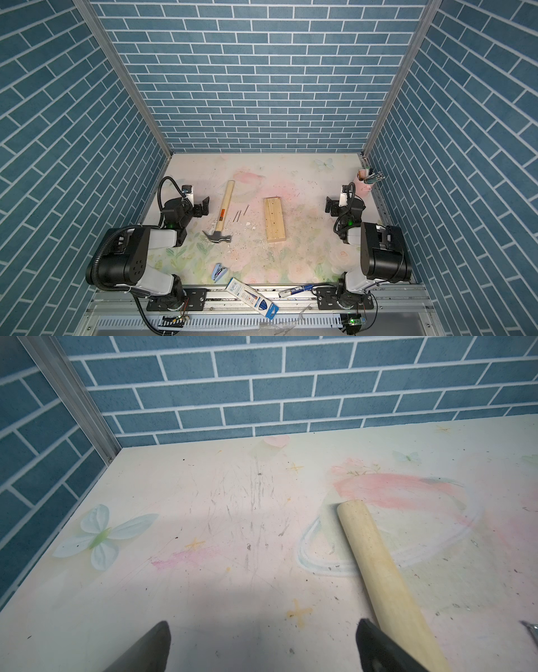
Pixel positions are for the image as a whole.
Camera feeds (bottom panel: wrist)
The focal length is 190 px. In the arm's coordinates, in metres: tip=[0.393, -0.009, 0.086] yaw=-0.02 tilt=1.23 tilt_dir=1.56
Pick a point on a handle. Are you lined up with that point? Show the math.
Handle: pixel (375, 569)
Where the gripper would land if lowered straight down: (265, 654)
Gap right in the image ≈ 0.104 m
Gap up in the image ≈ 0.059 m
Image right, in the arm's axes = (cos(yaw), sin(yaw)) = (cos(-0.02), sin(-0.02)) = (1.000, -0.020)
Image up, in the arm's axes = (-sin(yaw), cos(yaw)) = (0.020, 1.000)
Move = gap right * image right + gap up * image up = 0.104 * (1.000, -0.020) + 0.059 * (0.020, 1.000) = (0.105, 0.057) m
Goal = tip + move = (0.393, -0.009) + (0.105, 0.057) = (0.498, 0.048) m
Distance to move = sqrt(0.105^2 + 0.057^2) = 0.119 m
Lined up (within 0.02 m)? 0.119 >= 0.02, so no
